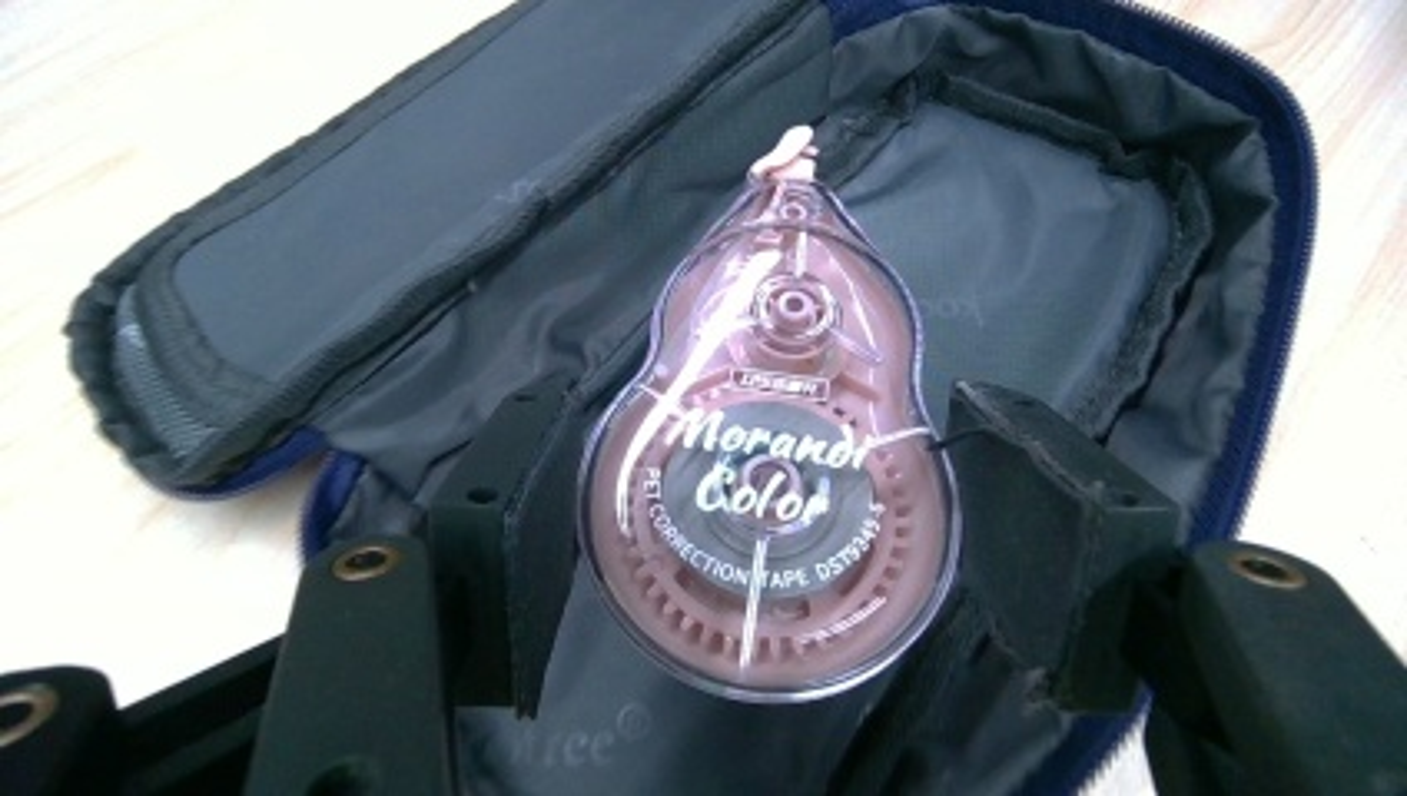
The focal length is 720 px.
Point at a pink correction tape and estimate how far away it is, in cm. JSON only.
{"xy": [768, 535], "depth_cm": 8.5}
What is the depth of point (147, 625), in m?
0.155
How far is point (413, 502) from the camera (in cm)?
15.2
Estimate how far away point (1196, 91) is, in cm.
16.3
